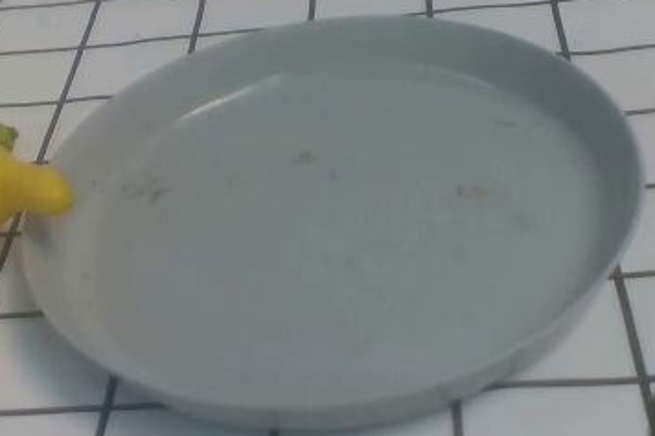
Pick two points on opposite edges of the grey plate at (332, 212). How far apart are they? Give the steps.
Real span ≈ 18.6 cm
Edges: (26, 272), (641, 177)
Span in the image = sqrt((641 - 26)^2 + (272 - 177)^2) = 622 px
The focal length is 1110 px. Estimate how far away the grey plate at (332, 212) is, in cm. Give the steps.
Depth = focal length * real span / span in the image = 1110 * 18.6 / 622 = 33.2 cm
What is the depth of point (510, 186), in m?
0.354
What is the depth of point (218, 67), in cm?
41.3
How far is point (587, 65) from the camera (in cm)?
40.8
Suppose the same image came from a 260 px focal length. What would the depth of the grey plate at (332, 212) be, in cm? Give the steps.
Depth = focal length * real span / span in the image = 260 * 18.6 / 622 = 7.8 cm
